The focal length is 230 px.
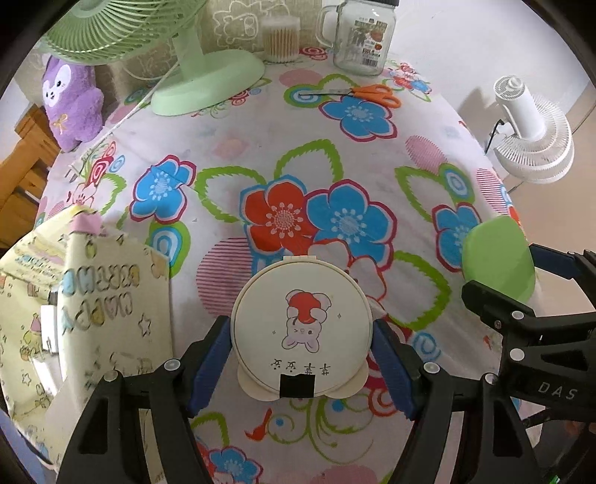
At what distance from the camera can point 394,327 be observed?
14.9 centimetres

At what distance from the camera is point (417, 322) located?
150 mm

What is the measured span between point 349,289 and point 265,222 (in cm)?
8.8

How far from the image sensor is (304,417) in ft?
0.432

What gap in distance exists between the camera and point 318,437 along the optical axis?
127 millimetres

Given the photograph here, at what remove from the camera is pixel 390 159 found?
192 mm

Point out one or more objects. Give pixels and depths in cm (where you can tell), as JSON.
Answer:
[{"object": "cotton-swab tub", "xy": [281, 39]}, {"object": "green desk fan", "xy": [201, 78], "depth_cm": 21.0}, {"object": "yellow birthday gift bag", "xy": [93, 298]}, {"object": "purple plush", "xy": [71, 101]}, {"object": "flowered tablecloth", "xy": [261, 156], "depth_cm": 19.0}, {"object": "green box", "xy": [497, 261]}]

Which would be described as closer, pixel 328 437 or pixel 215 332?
pixel 215 332

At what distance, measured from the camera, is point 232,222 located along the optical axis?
171 mm

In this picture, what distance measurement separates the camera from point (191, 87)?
20.7 centimetres

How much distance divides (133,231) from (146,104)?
24.0 centimetres

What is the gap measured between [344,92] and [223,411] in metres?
0.347

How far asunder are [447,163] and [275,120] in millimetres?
192

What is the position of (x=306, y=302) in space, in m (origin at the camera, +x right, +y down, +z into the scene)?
(0.003, 0.021, 0.114)

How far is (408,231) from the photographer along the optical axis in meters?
0.171

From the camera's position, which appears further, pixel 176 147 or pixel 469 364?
pixel 176 147

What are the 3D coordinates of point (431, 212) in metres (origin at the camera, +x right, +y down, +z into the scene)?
(0.117, -0.043, 0.177)

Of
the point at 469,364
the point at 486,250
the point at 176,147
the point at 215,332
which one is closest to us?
the point at 215,332
